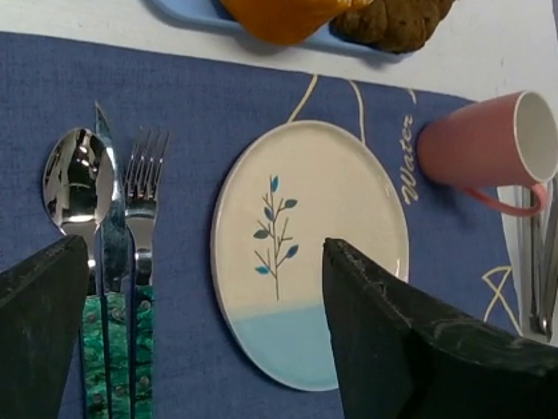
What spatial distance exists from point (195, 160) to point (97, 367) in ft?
0.48

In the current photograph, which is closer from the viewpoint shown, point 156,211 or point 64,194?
point 64,194

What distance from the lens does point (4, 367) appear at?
8.9 centimetres

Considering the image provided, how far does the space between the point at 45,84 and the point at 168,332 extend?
172 millimetres

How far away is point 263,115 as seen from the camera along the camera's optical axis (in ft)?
1.31

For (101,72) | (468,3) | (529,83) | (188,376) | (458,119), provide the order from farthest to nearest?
(529,83), (468,3), (458,119), (188,376), (101,72)

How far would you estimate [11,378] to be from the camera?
92mm

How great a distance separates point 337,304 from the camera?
0.13m

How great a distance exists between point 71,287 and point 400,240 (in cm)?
38.7

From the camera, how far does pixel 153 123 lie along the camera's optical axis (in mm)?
340

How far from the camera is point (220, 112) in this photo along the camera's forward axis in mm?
374

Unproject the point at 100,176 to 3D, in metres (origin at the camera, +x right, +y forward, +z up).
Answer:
(-0.104, 0.294, 0.019)

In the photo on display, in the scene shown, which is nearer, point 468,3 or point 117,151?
point 117,151

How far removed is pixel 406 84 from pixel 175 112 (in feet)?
0.90

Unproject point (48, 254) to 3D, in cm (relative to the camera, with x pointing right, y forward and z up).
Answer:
(-5.5, 12.0, -1.1)

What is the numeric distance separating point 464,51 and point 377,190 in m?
0.24

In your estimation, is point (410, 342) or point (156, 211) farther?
point (156, 211)

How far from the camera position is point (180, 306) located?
0.34 metres

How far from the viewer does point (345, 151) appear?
0.45m

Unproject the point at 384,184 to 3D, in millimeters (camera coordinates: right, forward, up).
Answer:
(92, 475, 22)

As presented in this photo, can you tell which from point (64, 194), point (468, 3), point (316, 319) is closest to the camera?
point (64, 194)

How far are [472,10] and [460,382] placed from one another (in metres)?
0.65

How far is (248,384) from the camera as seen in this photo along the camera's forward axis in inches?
14.69
